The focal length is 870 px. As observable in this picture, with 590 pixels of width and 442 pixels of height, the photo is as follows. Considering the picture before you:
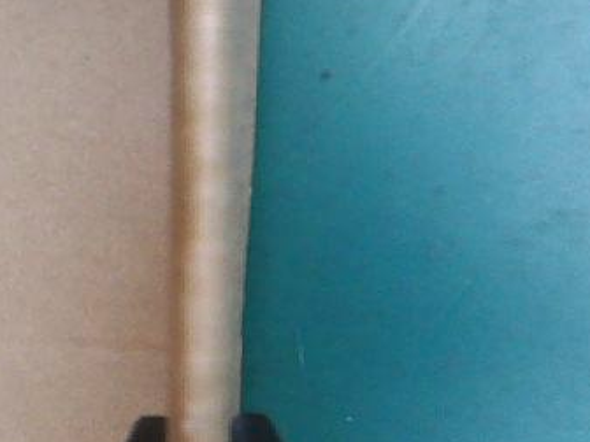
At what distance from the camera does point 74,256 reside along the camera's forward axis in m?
0.177

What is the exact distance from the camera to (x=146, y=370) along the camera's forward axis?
0.181 metres

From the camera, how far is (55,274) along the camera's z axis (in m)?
0.177

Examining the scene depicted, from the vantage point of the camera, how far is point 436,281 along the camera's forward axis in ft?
0.565

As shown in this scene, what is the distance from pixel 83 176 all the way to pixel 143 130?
1.6 cm

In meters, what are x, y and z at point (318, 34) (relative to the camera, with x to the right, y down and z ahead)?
(0.004, -0.035, 0.167)

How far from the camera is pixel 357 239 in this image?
17.3cm

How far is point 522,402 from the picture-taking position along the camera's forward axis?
6.85 inches

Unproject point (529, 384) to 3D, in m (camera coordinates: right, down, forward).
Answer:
(0.045, 0.032, 0.173)

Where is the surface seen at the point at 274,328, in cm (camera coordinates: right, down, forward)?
(-0.4, 2.2, 17.8)

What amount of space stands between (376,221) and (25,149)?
7.2cm

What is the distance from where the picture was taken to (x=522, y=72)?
0.539ft

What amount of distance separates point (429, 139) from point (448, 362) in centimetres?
4.4

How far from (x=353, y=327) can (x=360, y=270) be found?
0.012 meters

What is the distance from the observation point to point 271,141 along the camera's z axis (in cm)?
17.2

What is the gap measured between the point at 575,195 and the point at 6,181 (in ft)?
0.362

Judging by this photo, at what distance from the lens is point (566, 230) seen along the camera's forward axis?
0.168m

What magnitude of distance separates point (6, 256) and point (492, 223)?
0.098 metres
